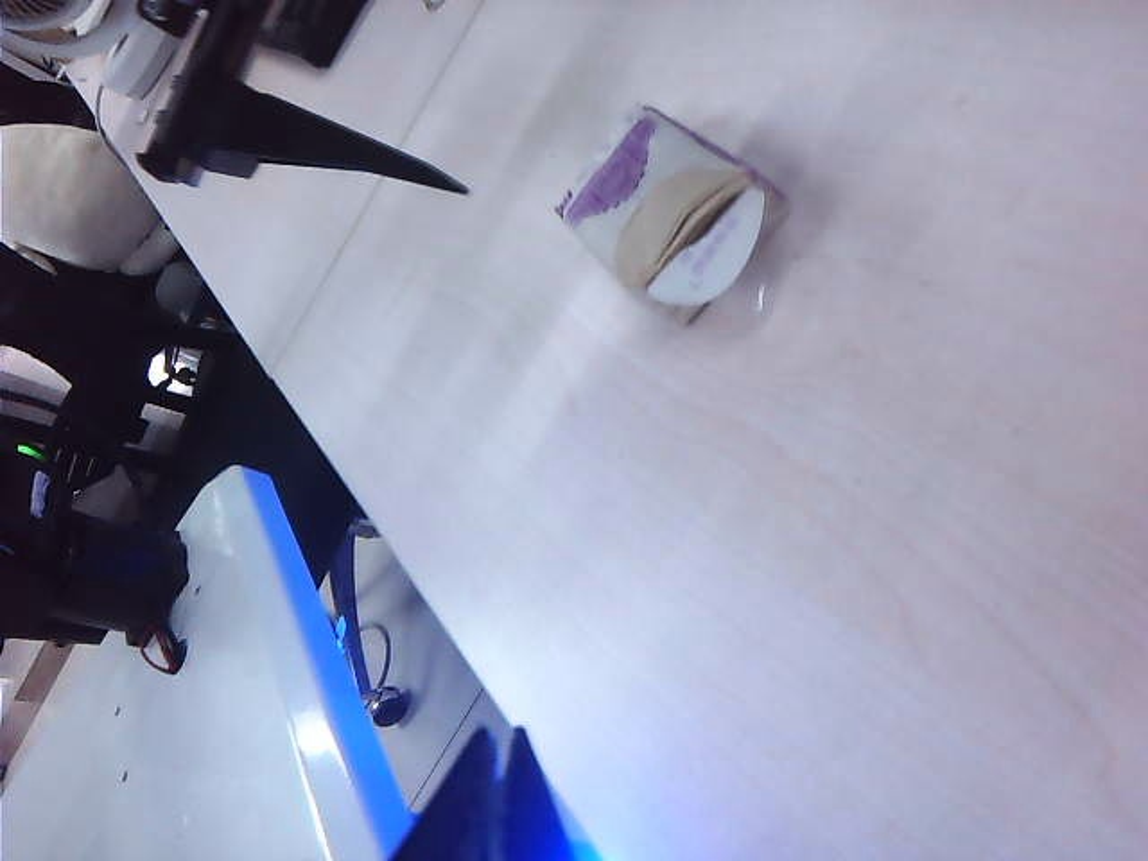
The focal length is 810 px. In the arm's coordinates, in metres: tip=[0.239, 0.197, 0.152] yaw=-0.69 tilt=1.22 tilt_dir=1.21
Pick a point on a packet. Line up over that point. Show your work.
Packet: at (675, 216)
Going straight down, the gripper lands at: (940, 836)
Offset right in the image ≈ -0.033 m
Offset up in the image ≈ 0.177 m
Image right, in the arm's axes = (cos(yaw), sin(yaw)) = (cos(-0.69), sin(-0.69)) = (0.771, -0.637)
Image up, in the arm's axes = (-sin(yaw), cos(yaw)) = (0.637, 0.771)
Move = offset right * image right + offset up * image up = -0.033 * (0.771, -0.637) + 0.177 * (0.637, 0.771) = (0.087, 0.157) m
Goal = tip + move = (0.239, 0.197) + (0.087, 0.157) = (0.326, 0.354) m
Length of the move = sqrt(0.087^2 + 0.157^2) = 0.179 m
Lined up already (within 0.02 m)? 0.179 >= 0.02, so no
